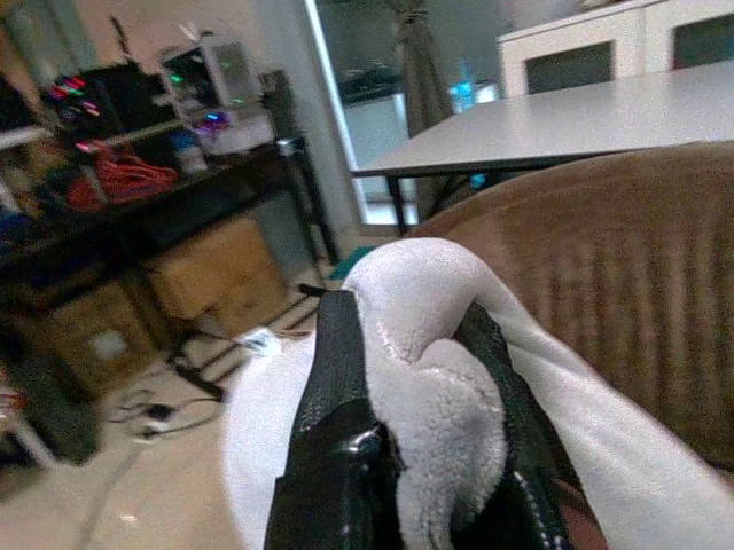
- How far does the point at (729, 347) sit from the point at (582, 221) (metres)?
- 0.221 m
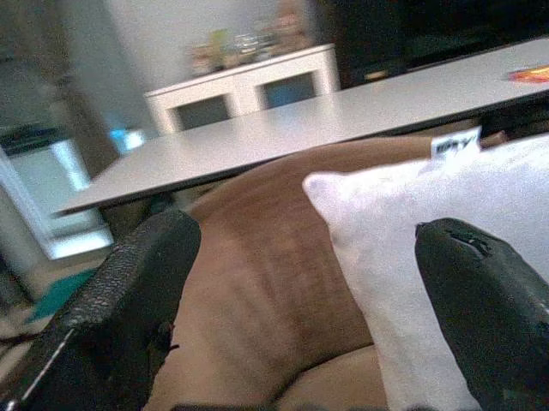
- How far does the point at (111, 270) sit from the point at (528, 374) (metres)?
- 0.079 m
